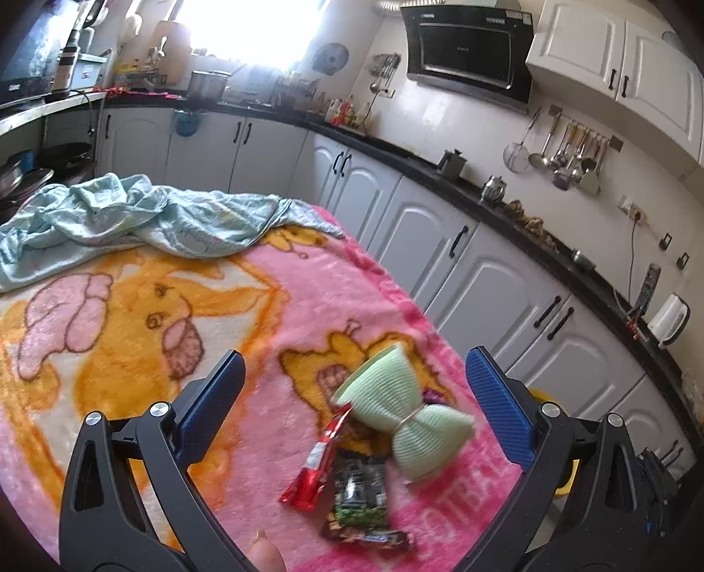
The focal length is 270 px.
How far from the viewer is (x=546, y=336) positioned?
68.0cm

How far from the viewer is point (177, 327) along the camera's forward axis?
0.254 meters

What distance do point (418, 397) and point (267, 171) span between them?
5.320ft

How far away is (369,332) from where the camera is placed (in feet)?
1.243

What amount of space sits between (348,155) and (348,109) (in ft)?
2.496

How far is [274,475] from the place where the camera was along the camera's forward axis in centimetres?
17.6

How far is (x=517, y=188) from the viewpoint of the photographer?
1.161 meters

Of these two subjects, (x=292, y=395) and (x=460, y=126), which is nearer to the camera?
(x=292, y=395)

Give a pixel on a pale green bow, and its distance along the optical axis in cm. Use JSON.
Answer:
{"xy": [396, 418], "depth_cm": 22.8}

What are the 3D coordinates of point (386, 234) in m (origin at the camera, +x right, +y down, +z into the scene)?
(0.148, -0.198, 1.155)

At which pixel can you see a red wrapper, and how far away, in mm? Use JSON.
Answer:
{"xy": [315, 462], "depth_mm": 186}

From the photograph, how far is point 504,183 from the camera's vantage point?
3.379ft

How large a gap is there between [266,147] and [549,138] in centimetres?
158.6

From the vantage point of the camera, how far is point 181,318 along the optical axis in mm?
265

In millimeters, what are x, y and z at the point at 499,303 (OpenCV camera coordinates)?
(489, 78, 806)

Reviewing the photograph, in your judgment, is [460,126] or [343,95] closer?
[460,126]

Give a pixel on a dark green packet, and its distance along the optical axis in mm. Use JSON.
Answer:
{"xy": [361, 489], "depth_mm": 177}

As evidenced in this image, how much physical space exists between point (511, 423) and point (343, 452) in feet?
0.610

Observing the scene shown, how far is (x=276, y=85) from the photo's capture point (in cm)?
158.3

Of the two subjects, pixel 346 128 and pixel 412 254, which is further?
pixel 346 128
